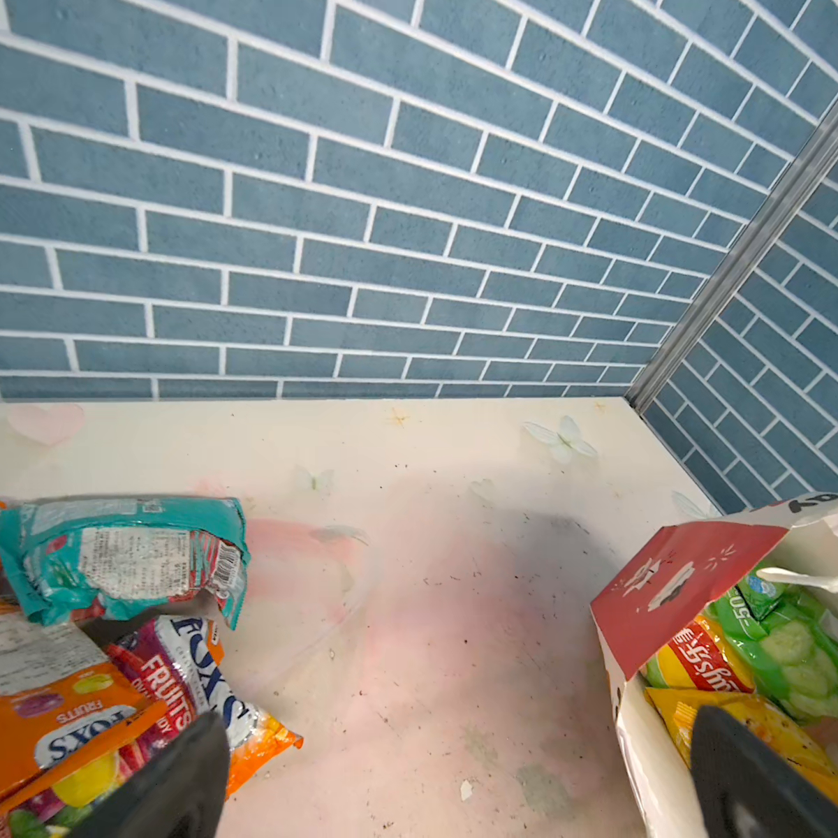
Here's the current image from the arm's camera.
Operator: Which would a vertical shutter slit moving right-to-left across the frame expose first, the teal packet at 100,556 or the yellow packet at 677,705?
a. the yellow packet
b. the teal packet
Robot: a
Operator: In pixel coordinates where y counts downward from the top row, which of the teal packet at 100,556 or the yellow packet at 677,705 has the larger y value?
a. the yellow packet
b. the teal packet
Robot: a
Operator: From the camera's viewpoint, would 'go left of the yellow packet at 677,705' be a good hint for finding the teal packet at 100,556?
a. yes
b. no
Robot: a
